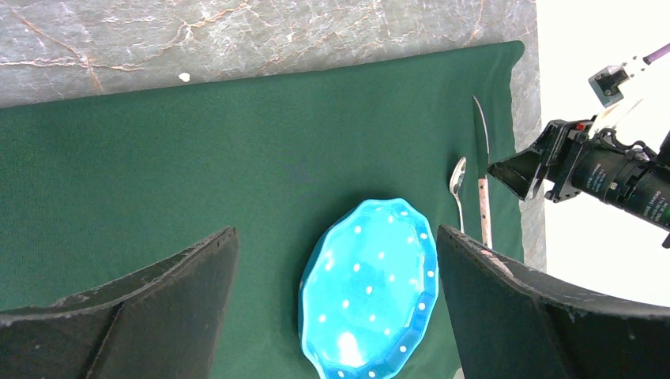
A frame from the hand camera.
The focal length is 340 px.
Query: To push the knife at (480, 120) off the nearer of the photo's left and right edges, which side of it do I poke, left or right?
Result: left
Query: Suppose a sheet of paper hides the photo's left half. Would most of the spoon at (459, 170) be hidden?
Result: no
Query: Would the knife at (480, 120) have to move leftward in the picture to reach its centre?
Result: yes
